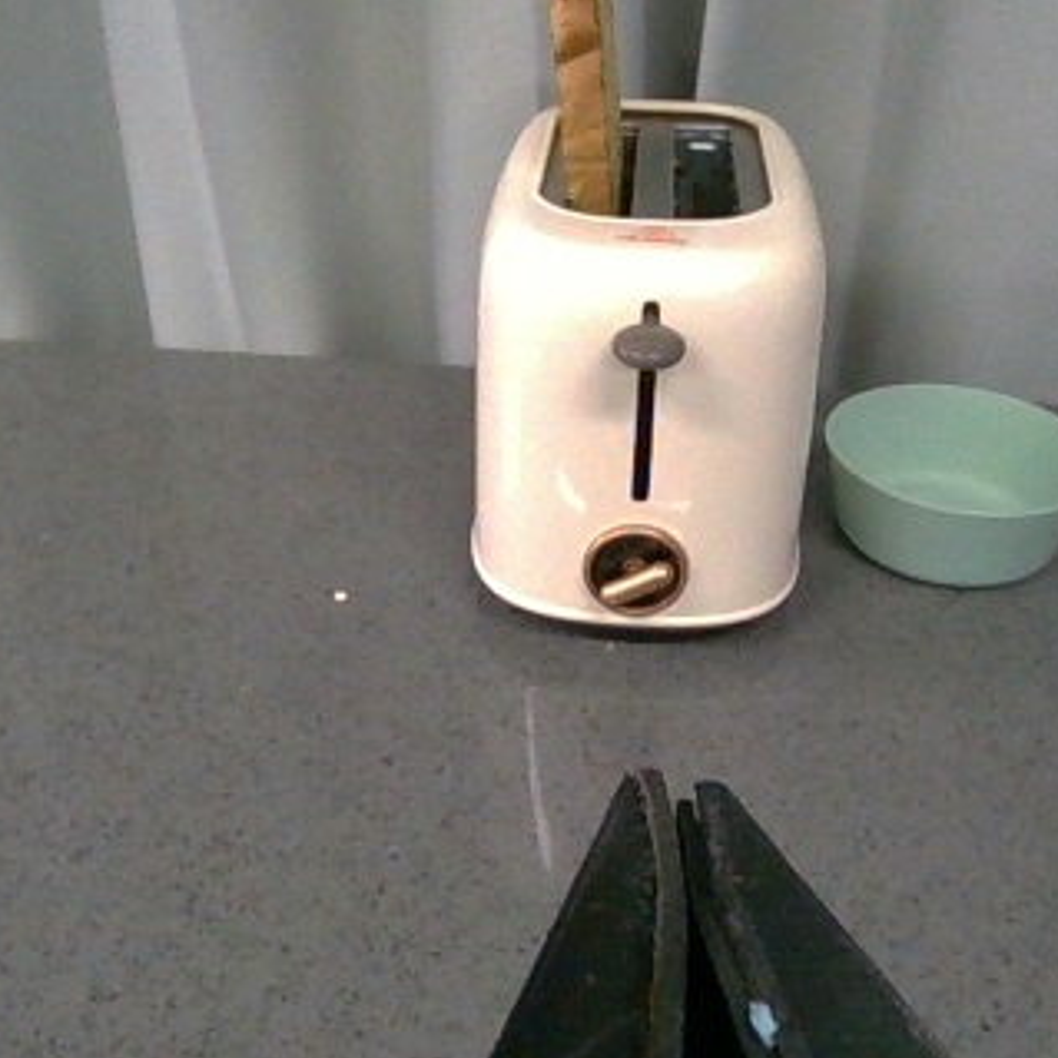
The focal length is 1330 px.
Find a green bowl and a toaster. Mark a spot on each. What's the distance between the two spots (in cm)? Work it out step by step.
Green bowl: pixel (940, 519), depth ≈ 53.9 cm
Toaster: pixel (648, 376), depth ≈ 45.4 cm
Offset across the image ≈ 13.4 cm
Depth offset = 53.9 - 45.4 = 8.5 cm
Distance = √(offset across the image² + depth offset²) = √(13.4² + 8.5²) = 15.9 cm
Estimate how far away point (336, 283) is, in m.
0.759
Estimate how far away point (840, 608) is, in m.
0.557
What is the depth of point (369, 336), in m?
0.777
